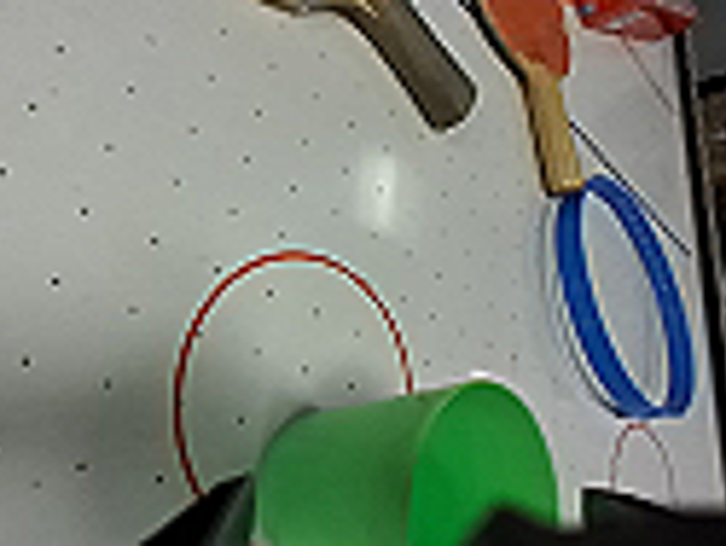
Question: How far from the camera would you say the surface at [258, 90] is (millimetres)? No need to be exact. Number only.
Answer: 232

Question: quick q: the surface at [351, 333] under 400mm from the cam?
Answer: Yes

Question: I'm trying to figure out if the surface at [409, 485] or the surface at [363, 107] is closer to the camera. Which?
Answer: surface at [409, 485]

